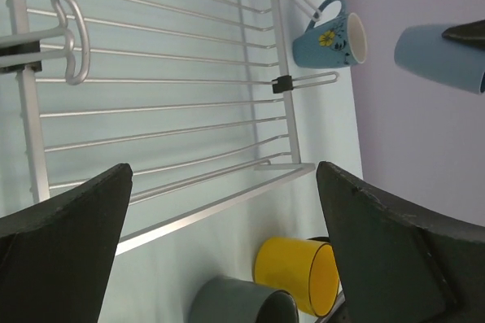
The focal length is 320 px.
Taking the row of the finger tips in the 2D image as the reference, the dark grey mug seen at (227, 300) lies below it.
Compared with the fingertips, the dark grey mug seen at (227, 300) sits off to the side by 2 millimeters to the right.
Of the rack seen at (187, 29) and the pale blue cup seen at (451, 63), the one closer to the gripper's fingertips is the rack.
